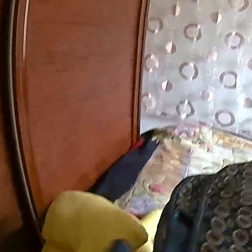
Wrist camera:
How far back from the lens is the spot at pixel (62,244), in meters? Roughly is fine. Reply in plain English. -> The distance between the lens and the spot at pixel (62,244) is 0.32 m.
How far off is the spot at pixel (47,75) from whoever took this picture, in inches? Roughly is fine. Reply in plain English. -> From the lens, the spot at pixel (47,75) is about 23 in away.
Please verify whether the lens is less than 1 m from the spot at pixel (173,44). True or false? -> false
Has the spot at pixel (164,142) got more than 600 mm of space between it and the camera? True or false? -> true
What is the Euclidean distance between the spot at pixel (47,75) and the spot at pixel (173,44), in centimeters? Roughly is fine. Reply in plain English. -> The vector from the spot at pixel (47,75) to the spot at pixel (173,44) has a length of 154 cm.
